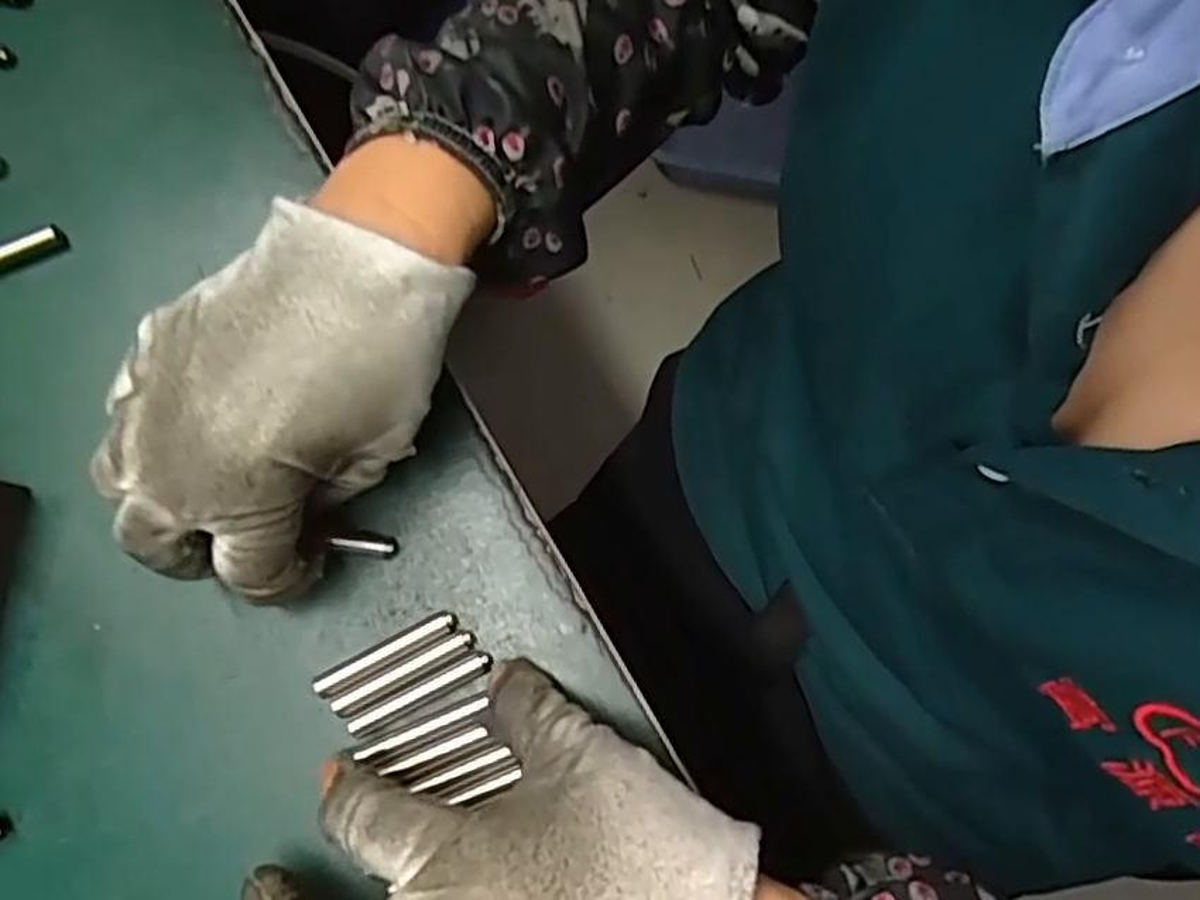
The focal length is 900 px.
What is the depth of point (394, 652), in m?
0.288
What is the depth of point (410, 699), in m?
0.282
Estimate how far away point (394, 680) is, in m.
0.286
